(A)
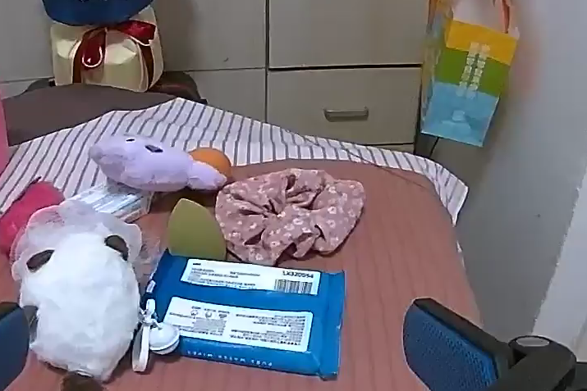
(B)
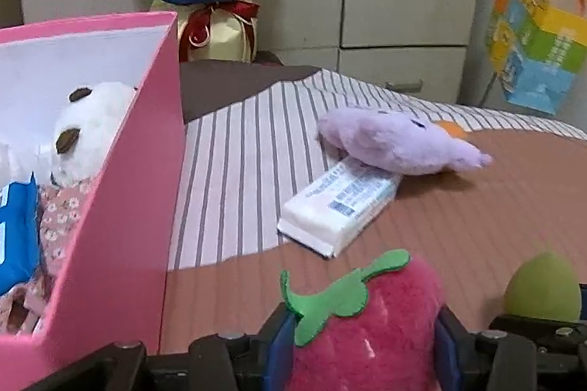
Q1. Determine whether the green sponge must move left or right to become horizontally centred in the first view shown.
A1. right

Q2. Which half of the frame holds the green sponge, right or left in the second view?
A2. right

